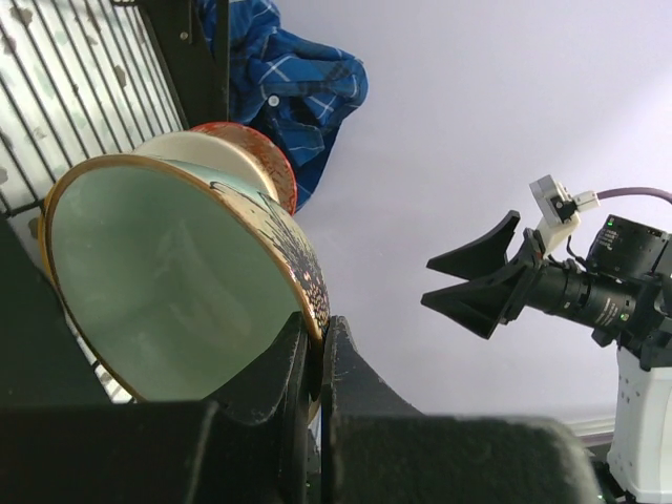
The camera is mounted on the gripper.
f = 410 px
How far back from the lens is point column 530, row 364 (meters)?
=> 0.793 meters
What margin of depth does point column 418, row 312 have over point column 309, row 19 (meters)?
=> 0.167 meters
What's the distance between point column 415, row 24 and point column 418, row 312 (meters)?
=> 0.479 meters
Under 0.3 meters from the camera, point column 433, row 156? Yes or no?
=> no
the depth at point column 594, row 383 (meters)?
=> 0.800 meters
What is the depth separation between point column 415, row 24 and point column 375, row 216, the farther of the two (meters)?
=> 0.109 meters
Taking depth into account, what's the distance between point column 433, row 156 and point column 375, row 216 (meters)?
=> 0.137 meters
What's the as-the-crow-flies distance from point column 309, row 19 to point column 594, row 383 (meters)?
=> 0.838 meters
